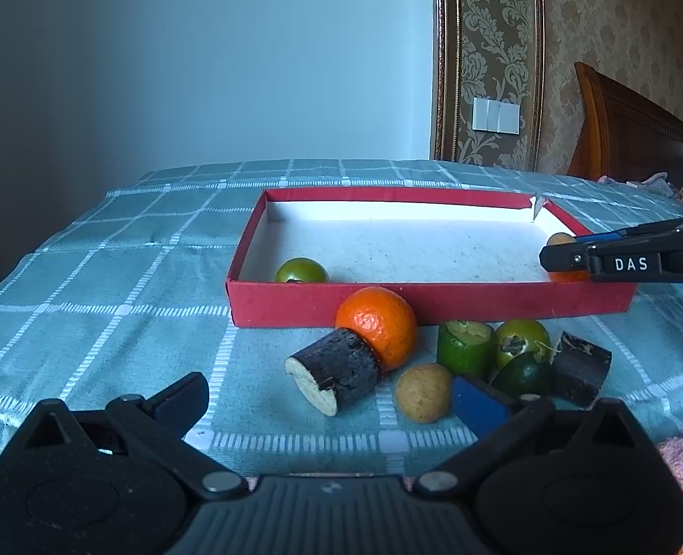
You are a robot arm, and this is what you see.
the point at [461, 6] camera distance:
72 centimeters
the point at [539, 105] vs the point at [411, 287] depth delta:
71 centimeters
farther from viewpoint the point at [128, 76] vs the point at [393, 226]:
The point at [128, 76]
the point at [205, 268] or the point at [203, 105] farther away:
The point at [203, 105]
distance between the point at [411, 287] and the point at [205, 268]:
18 centimeters
